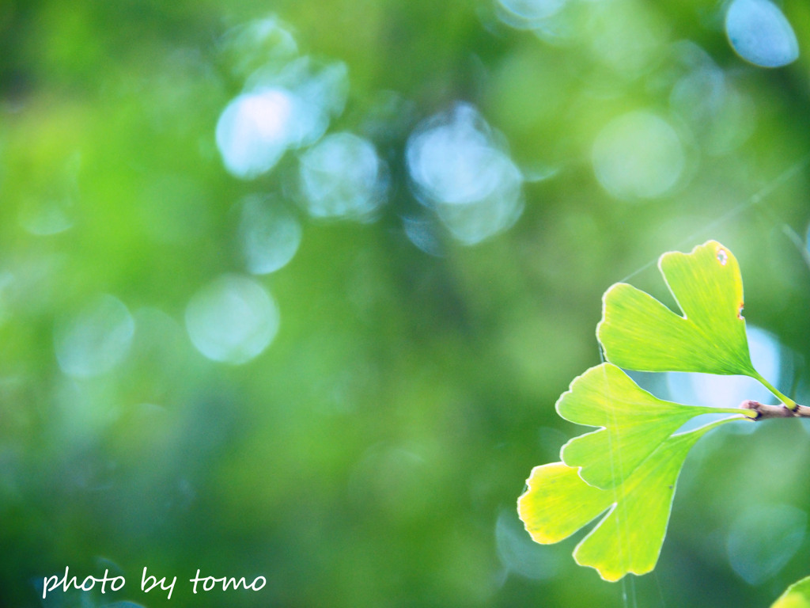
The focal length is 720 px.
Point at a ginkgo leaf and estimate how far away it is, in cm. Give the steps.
Position in the image: (625, 515)
Edge pixels: (529, 532), (727, 419)
Size in the image = √((727 − 529)² + (532 − 419)²) = 228 px
Actual size ≈ 7.0 cm
Depth = focal length × actual size / size in the image = 720 × 7.0 / 228 = 22.1 cm
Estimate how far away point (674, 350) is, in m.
0.226
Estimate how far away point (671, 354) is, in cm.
22.5
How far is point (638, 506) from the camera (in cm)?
22.3
